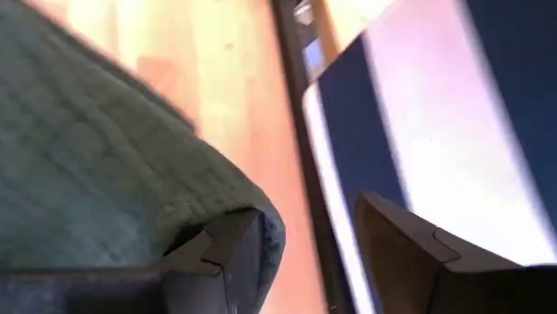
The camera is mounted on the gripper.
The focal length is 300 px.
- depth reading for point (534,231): 5.5 inches
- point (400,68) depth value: 7.8 inches
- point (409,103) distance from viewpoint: 7.6 inches
